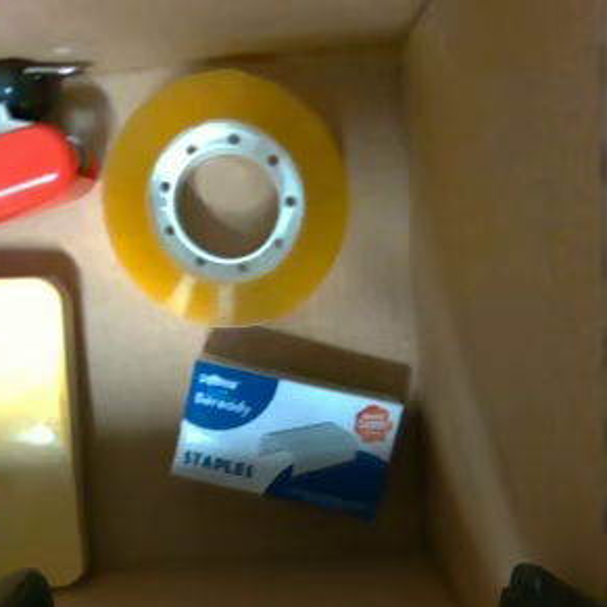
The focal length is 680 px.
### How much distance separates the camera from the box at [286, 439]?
It's 16.7 cm away.

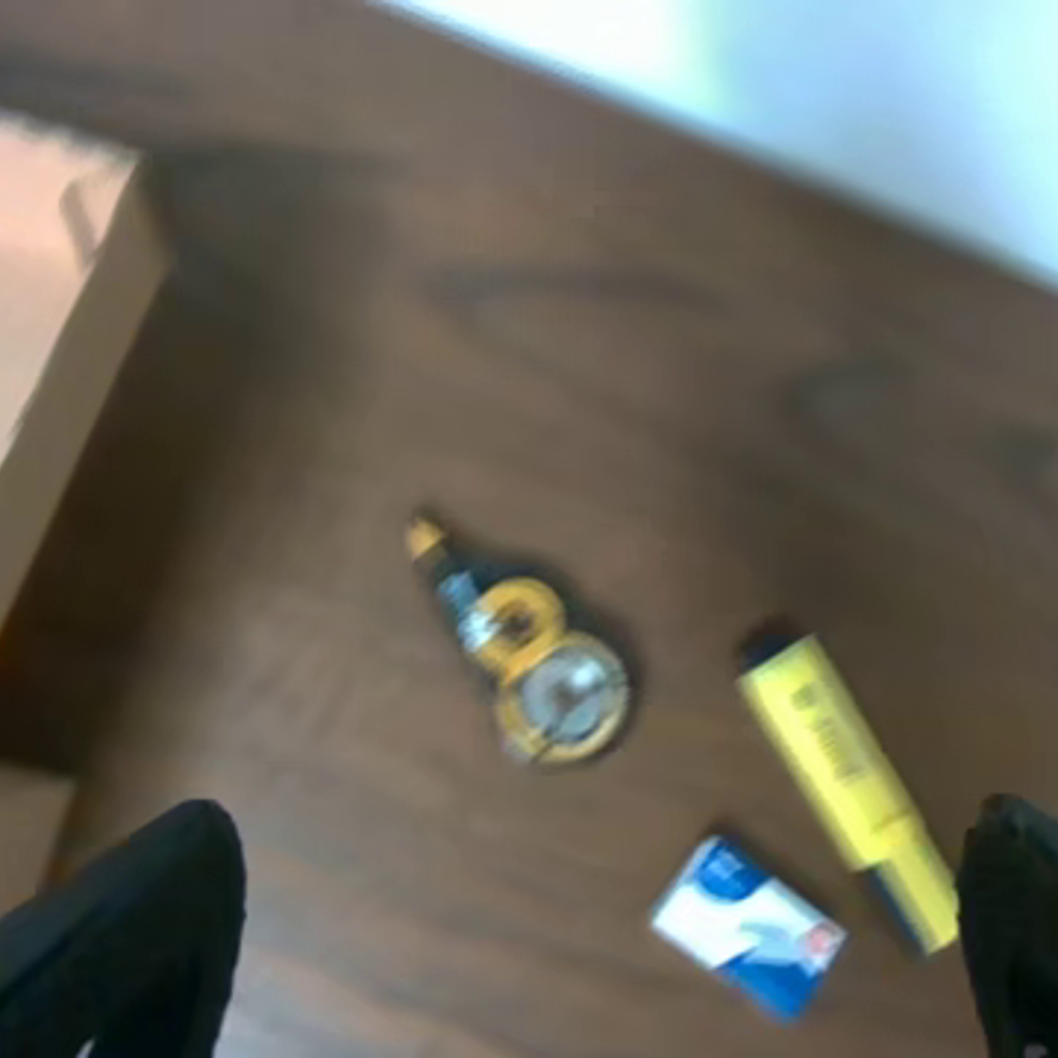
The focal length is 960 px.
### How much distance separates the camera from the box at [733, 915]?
It's 29.8 cm away.

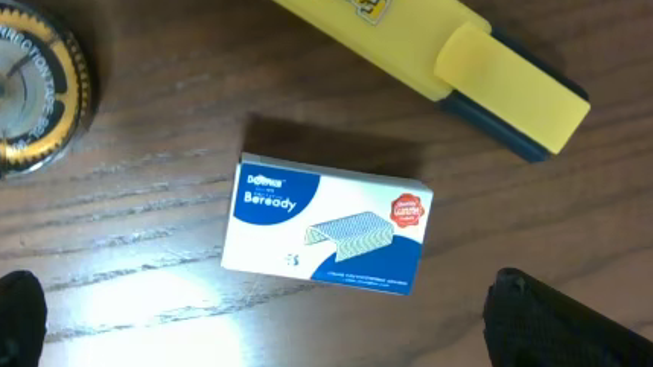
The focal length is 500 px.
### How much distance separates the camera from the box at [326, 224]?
It's 12.9 cm away.

